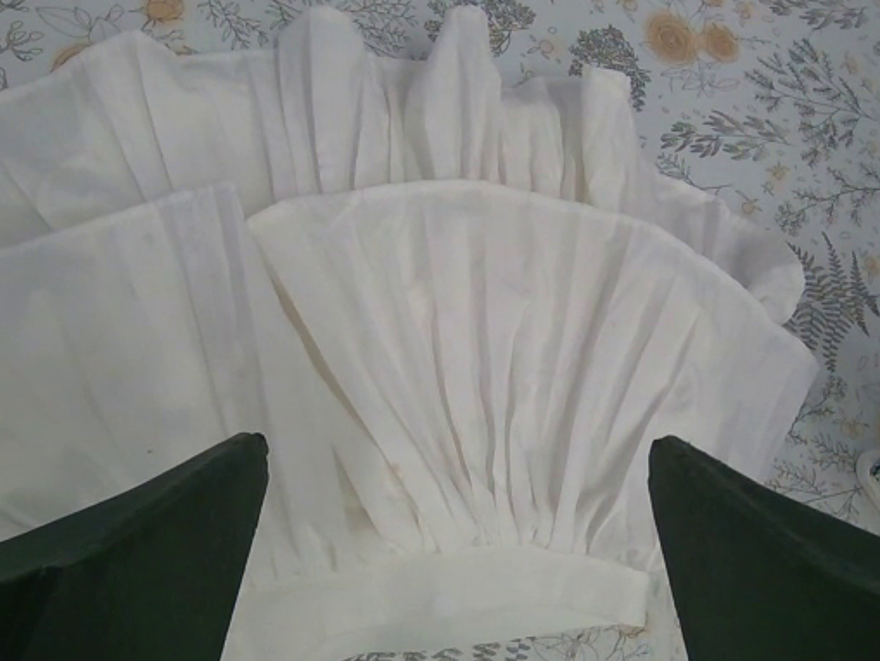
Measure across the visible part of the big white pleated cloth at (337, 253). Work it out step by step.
True size ≈ 31.5 cm
Edge pixels: (308, 19), (388, 649)
Size in pixels = √((388 − 308)² + (649 − 19)²) = 635 px
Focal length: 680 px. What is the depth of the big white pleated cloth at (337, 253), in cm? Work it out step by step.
Distance from the camera = focal length × true size ÷ size in pixels = 680 × 31.5 ÷ 635 = 33.7 cm
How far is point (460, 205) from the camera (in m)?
0.340
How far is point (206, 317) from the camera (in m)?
0.289
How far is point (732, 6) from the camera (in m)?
0.482
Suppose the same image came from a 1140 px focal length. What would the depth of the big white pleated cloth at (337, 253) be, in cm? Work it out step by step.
Distance from the camera = focal length × true size ÷ size in pixels = 1140 × 31.5 ÷ 635 = 56.6 cm
